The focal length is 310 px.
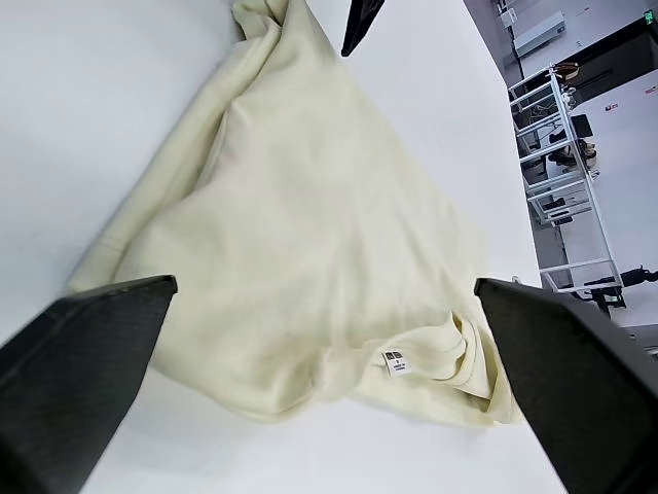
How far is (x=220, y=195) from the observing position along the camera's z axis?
0.460 ft

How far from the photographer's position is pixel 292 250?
0.168m

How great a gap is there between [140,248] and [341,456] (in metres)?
0.143

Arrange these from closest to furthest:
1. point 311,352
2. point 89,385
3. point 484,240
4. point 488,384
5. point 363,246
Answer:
point 89,385
point 311,352
point 363,246
point 488,384
point 484,240

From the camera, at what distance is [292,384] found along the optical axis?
5.34 inches

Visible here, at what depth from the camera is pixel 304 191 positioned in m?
0.187

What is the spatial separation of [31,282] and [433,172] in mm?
348

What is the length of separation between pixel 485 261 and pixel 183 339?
1.281 ft

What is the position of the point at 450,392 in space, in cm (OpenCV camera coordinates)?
(10.2, 10.7, 26.1)

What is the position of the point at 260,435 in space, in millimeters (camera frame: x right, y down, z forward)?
(-29, 74, 136)

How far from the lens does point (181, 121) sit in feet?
0.473

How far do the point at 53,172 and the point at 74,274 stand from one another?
0.036 metres

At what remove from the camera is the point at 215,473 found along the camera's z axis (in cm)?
11.9

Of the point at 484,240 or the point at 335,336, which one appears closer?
the point at 335,336

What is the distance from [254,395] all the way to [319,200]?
119 millimetres

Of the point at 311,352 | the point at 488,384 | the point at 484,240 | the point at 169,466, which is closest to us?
the point at 169,466

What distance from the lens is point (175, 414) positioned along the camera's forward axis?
4.50 inches

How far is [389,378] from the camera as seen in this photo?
207mm

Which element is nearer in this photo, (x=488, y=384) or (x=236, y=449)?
(x=236, y=449)

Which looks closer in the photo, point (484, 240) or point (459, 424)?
point (459, 424)

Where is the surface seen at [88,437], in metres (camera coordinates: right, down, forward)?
(-0.048, 0.035, 0.062)

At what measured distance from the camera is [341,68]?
24.4 centimetres

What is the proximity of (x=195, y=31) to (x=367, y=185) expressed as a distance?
0.462 feet
